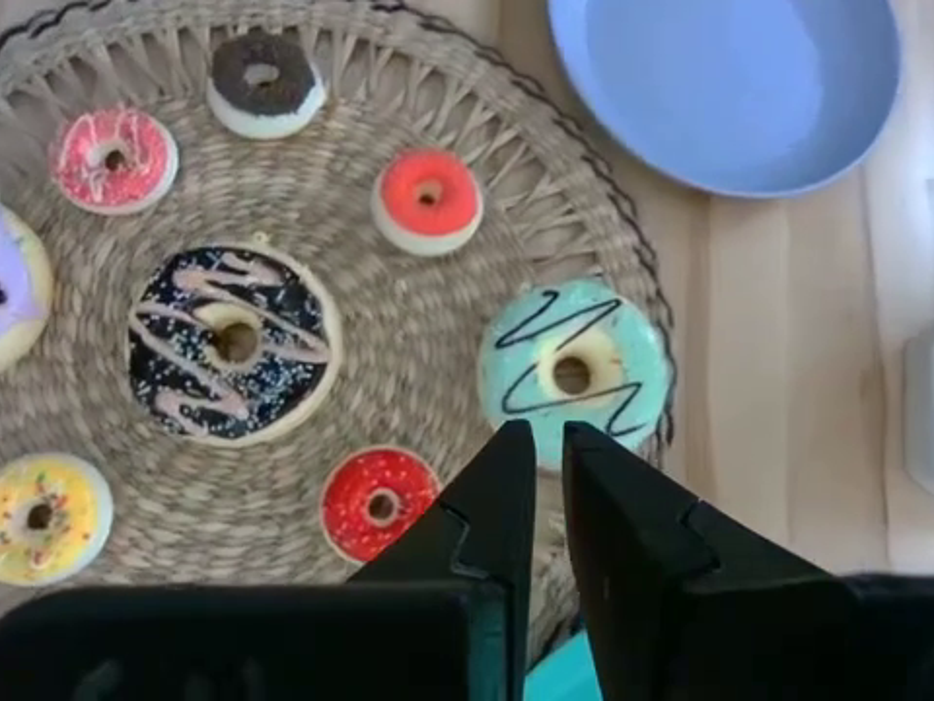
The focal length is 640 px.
(1) Would a gripper nudging the big chocolate donut located at (232, 345) straight to the image's vertical midline push it right or left?
a: right
b: left
Solution: a: right
(2) If a detector's box slid from the mint-iced donut located at (574, 376) onto the big chocolate donut located at (232, 345) by mistake, did it slide left or right?
a: left
b: right
Solution: a: left
